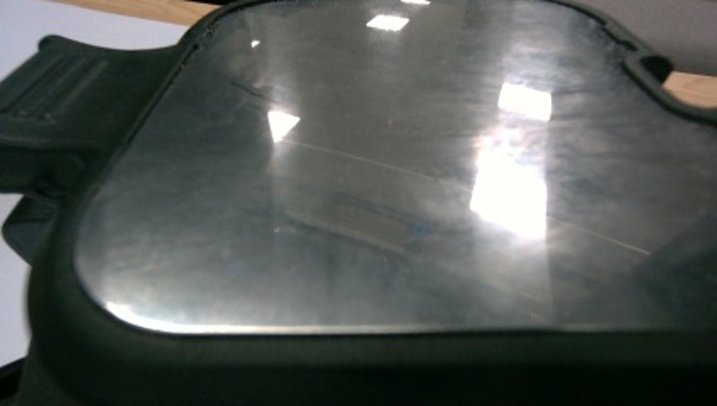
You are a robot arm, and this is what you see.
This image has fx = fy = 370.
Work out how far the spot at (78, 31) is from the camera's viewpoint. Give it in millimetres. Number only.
350
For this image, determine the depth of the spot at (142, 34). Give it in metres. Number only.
0.335
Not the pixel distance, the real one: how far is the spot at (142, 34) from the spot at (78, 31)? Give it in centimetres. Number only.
7.3
